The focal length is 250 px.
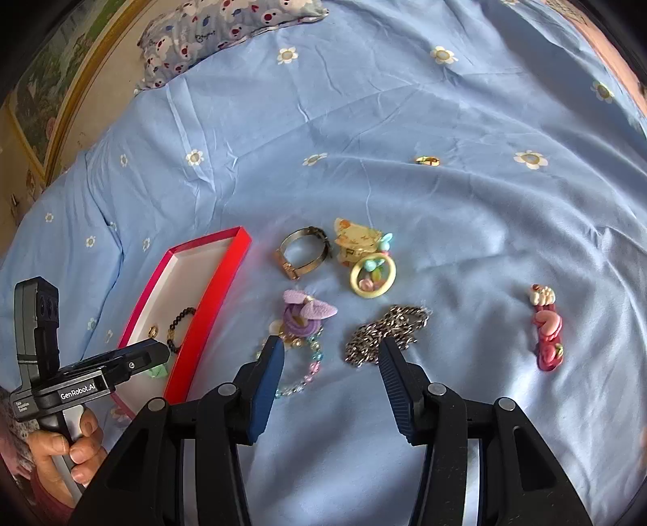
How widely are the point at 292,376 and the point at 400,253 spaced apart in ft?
0.43

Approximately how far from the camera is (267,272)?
0.28m

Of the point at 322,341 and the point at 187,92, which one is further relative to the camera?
the point at 187,92

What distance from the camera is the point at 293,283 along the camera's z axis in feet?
0.80

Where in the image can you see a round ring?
(368, 260)

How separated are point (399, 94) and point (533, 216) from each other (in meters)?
0.34

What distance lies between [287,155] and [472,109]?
0.35m

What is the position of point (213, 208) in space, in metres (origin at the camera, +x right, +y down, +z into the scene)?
(-0.265, -0.159, 0.514)

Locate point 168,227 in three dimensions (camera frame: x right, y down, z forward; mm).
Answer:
(-449, -139, 579)

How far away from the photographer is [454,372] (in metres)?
0.13

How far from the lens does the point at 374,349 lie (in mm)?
164

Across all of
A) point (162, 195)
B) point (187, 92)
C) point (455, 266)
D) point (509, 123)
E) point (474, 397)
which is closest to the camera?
point (474, 397)

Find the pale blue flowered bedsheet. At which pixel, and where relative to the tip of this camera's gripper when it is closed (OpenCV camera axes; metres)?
[404,121], offset (0.124, -0.294, 0.211)

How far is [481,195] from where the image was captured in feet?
0.61

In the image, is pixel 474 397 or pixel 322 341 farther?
pixel 322 341

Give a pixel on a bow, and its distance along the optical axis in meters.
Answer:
[307,313], 0.190 meters

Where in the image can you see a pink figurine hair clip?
[546, 328]

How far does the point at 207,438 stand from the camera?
0.05 m

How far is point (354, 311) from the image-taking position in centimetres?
19.3

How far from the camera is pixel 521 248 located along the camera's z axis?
15.2 centimetres

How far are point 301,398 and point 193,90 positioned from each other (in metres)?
0.70
